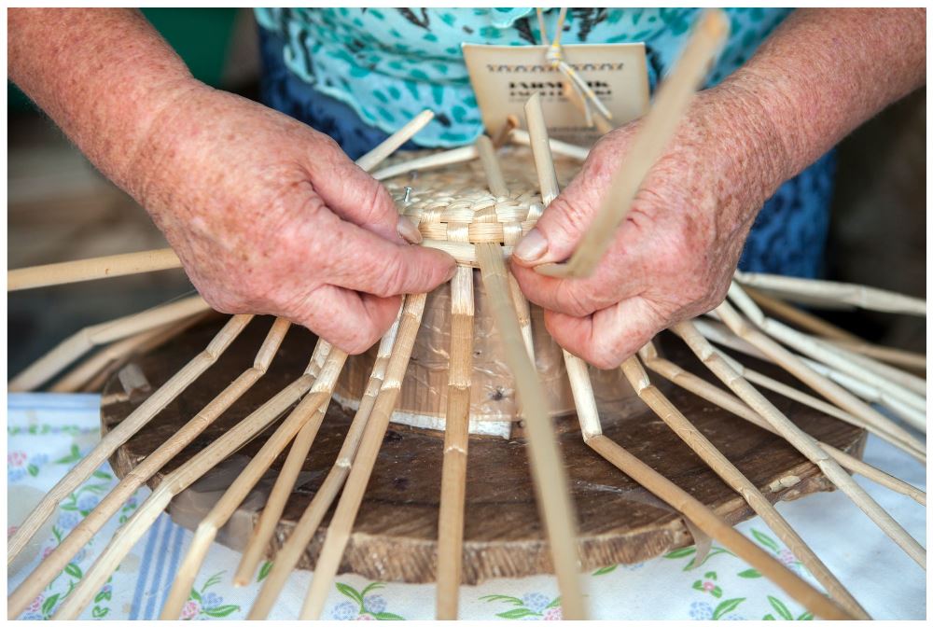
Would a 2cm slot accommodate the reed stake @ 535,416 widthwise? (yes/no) yes
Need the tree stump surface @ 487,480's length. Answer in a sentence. The actual length of the tree stump surface @ 487,480 is close to 33.5cm.
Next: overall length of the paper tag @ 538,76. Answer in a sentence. The estimate for the length of the paper tag @ 538,76 is 9.8cm.
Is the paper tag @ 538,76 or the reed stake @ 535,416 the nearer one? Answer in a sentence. Measured from the camera, the closer of the paper tag @ 538,76 and the reed stake @ 535,416 is the reed stake.
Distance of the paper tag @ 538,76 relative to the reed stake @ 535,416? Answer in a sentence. The Euclidean distance from the reed stake @ 535,416 to the paper tag @ 538,76 measures 27.5cm.
